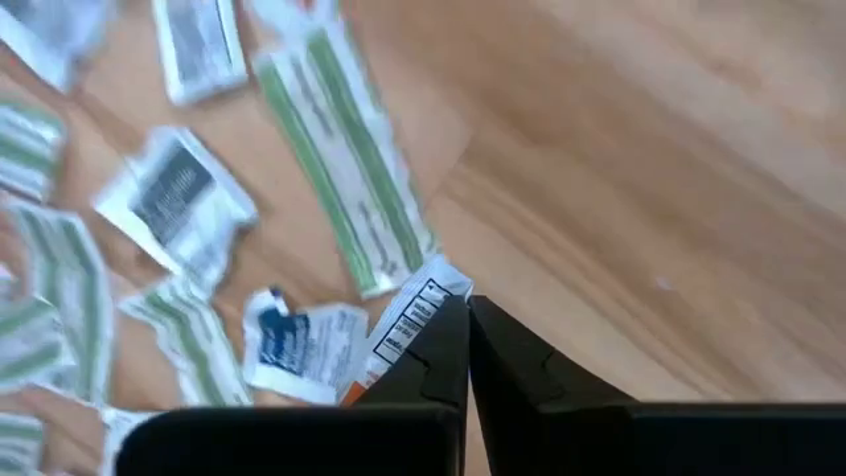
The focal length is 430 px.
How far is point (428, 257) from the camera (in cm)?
14.3
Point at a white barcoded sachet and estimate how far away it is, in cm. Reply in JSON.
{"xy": [204, 64], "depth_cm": 14.5}
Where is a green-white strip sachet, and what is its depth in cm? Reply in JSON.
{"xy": [331, 113], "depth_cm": 13.9}
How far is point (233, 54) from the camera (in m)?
0.142
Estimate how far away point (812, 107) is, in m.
0.114
